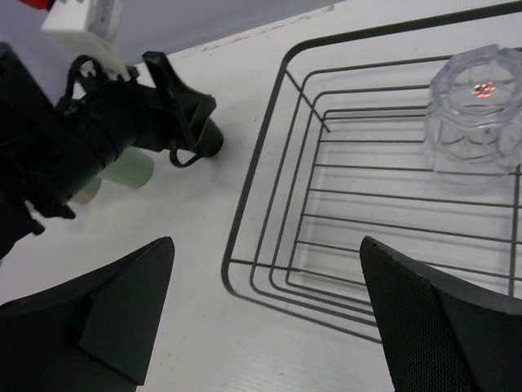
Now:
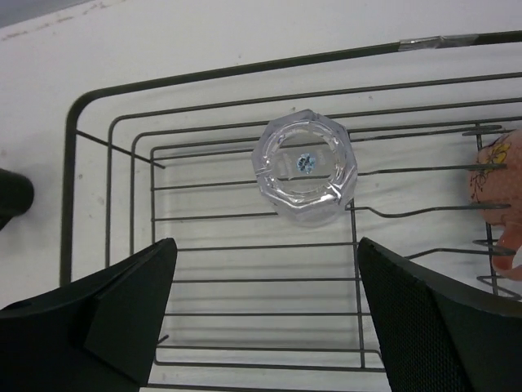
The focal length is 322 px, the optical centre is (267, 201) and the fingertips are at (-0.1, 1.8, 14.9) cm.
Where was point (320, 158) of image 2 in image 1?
[497, 88]
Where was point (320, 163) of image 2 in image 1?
[496, 93]
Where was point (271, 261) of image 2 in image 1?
[416, 212]
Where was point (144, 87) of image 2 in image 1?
[345, 39]
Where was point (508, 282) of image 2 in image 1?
out of view
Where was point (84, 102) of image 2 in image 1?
[298, 50]
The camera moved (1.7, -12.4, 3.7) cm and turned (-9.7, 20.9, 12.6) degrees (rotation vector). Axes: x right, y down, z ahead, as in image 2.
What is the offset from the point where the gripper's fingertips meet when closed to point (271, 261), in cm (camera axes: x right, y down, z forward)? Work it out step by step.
Same point in image 1: (416, 212)
Lens distortion: small
With the camera's turn undone = (416, 212) rotated by (9.7, -20.9, -12.6) degrees = (284, 140)
Parallax in y = 140 − 261 = -121 px
Pixels from centre = 140 − 201 = -61 px
Depth = (focal length × move down − pixels from centre × move ahead) ÷ parallax = (322 × (-12.4) − (-61) × 3.7) ÷ (-121) = (-3992.8 − (-225.7)) ÷ (-121) = -3767.1 ÷ (-121) = 31.1 cm
Right of the camera = (x − centre x) × depth ÷ focal length = (271 − 267) × 31.1 ÷ 322 = 0.4 cm
Down from the camera = (y − centre y) × depth ÷ focal length = (261 − 201) × 31.1 ÷ 322 = 5.8 cm
From the fingertips = (right, down, depth) − fingertips = (0.4, 5.8, 31.1) − (-0.1, 1.8, 14.9) = (0.5, 4.0, 16.2) cm
Between the fingers? no
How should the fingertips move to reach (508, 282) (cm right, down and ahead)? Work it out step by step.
Same point in image 1: out of view, so can't triangulate
Depth by eye ≈ 26.6 cm
Right of the camera ≈ 20.2 cm
Down from the camera ≈ 6.8 cm
From the fingertips = (right, down, depth) − fingertips = (20.2, 6.8, 26.6) − (-0.1, 1.8, 14.9) = (20.3, 5.0, 11.7) cm
Between the fingers? no
